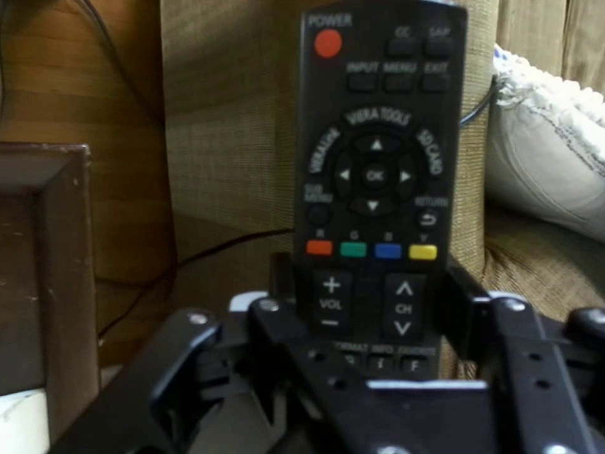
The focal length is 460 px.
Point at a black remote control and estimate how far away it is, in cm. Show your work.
Pixel: (382, 46)
Edge pixels: (296, 183), (453, 192)
Apparent size = sqrt((453 - 296)^2 + (192 - 183)^2) = 157 px
Physical size: about 4.7 cm
Depth = focal length * physical size / apparent size = 460 * 4.7 / 157 = 13.8 cm
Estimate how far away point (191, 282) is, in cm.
89.3
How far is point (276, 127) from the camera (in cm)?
47.3
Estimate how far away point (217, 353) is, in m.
0.113
